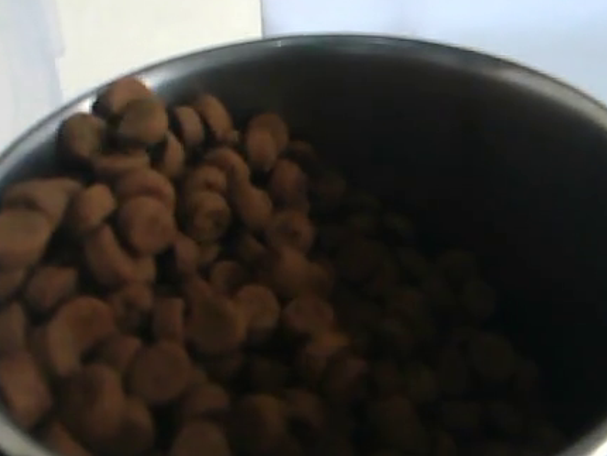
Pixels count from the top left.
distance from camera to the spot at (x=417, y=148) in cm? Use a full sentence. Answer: The spot at (x=417, y=148) appears at a camera distance of 12.8 centimetres.
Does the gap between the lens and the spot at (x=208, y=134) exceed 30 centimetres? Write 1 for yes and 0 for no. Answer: 0
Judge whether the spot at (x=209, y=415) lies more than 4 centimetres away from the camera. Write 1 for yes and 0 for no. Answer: 1
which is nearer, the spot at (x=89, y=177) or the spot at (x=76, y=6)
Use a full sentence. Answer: Weighing the spot at (x=89, y=177) against the spot at (x=76, y=6) for camera distance, the nearer is the spot at (x=89, y=177).
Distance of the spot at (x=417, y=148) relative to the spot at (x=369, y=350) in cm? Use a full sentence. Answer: The estimated distance from the spot at (x=417, y=148) to the spot at (x=369, y=350) is 4.3 centimetres.
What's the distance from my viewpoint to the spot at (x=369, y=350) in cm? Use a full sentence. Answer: By my estimate, the spot at (x=369, y=350) is 10.3 centimetres from the camera.
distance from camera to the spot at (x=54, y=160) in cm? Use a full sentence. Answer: The spot at (x=54, y=160) appears at a camera distance of 10.6 centimetres.
